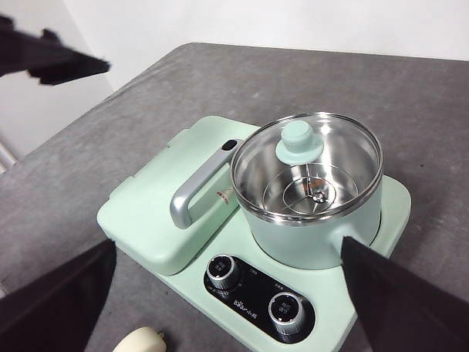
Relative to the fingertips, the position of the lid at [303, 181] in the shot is higher.
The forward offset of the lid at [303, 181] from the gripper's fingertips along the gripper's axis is 25.2 cm.
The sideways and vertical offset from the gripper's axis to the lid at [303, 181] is 8.4 cm right and 8.6 cm down.
